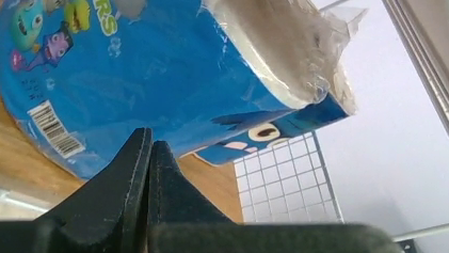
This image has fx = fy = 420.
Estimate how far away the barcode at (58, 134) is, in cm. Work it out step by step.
Actual span ≈ 2.4 cm
Edge pixels: (37, 107), (73, 154)
Span in the image = √((73 - 37)² + (154 - 107)²) = 59 px
Depth = focal length × actual span / span in the image = 420 × 2.4 / 59 = 17.1 cm
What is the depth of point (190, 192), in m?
0.095
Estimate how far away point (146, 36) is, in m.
0.141
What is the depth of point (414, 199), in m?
0.692
